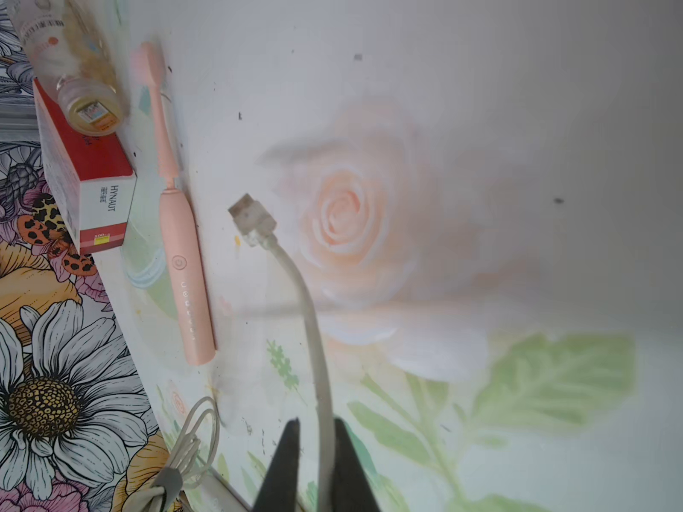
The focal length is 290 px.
**Question:** Distance from point (x=599, y=352) to point (x=377, y=444)? (Unit: cm)
**Answer:** My estimate is 11.4 centimeters.

**Question:** Measure how far point (x=345, y=157) and point (x=63, y=429) are from each other. (Unit: cm)
**Answer:** The distance is about 65.2 centimeters.

**Question:** What's the camera depth reading for point (x=599, y=352)? (Unit: cm)
**Answer:** Point (x=599, y=352) sits about 9.3 centimeters away.

**Question:** What's the depth to point (x=345, y=157)? (Unit: cm)
**Answer:** Roughly 12.4 centimeters.

**Question:** Point (x=63, y=429) vs point (x=98, y=193), which is nearer the lens?
**Answer:** That would be point (x=98, y=193).

